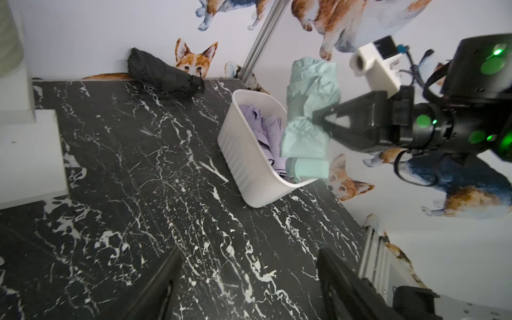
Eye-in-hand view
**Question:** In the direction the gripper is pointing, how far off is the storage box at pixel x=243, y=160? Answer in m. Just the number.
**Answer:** 0.269

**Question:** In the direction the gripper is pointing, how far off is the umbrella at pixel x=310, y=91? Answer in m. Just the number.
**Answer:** 0.196

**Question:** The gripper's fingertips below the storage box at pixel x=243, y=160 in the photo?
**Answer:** yes

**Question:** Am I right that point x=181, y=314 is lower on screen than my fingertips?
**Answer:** yes

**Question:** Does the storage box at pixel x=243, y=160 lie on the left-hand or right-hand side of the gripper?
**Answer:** left

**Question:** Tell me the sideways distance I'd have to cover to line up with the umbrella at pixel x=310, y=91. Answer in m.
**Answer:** right by 0.083

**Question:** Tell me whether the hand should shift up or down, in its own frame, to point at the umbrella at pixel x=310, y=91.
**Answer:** up

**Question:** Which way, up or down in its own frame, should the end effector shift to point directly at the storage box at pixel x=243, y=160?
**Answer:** down

